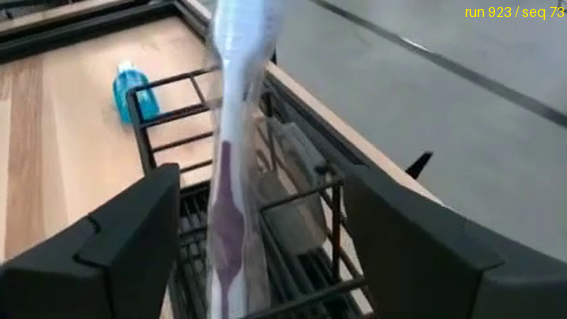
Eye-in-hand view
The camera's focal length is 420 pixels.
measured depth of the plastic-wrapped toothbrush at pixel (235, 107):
5 in
